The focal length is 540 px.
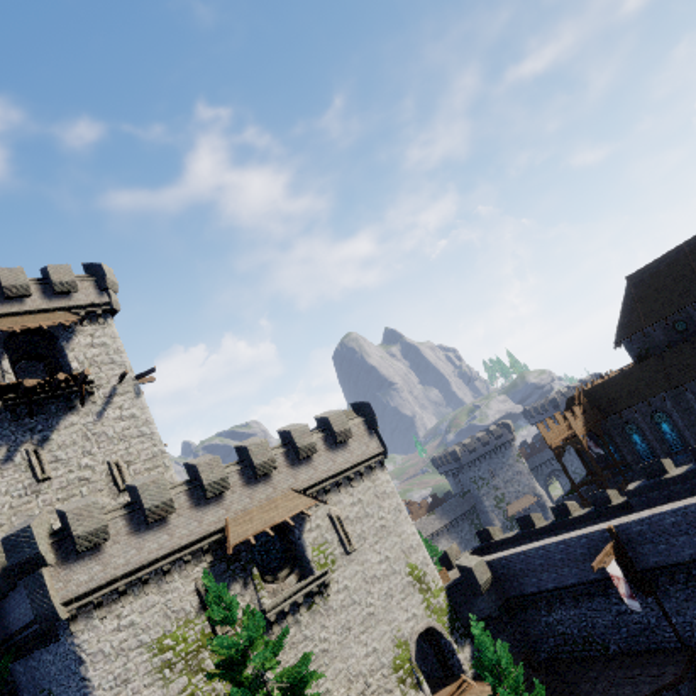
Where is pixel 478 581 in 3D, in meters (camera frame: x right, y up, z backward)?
(8.16, -14.53, -33.09)

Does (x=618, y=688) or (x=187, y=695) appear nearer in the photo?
(x=187, y=695)

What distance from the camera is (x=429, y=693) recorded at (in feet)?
96.4

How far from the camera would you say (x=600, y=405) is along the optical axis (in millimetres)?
53363

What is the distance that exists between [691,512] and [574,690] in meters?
12.0

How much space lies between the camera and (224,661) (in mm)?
22276

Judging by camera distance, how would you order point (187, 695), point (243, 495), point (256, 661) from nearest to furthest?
point (256, 661)
point (187, 695)
point (243, 495)

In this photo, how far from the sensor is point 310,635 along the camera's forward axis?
27452mm

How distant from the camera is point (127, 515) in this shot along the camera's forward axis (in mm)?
24967

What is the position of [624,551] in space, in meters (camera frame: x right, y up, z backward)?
(14.93, -10.99, -28.33)

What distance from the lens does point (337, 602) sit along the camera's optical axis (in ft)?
95.6

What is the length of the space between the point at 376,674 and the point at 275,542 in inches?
342

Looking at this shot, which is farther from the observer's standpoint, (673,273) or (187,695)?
(673,273)

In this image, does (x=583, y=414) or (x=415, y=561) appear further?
(x=583, y=414)

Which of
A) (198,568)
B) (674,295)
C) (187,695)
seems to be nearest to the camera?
(187,695)

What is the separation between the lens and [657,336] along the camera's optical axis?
2001 inches

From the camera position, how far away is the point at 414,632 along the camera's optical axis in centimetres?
3082

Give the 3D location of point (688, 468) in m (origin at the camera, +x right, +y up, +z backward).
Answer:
(19.17, -6.79, -29.34)

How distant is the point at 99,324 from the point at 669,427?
4855cm

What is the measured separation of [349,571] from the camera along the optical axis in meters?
30.4

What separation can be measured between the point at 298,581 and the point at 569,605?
54.3ft

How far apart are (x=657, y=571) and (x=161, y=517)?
82.8 ft

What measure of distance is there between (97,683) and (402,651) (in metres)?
15.7
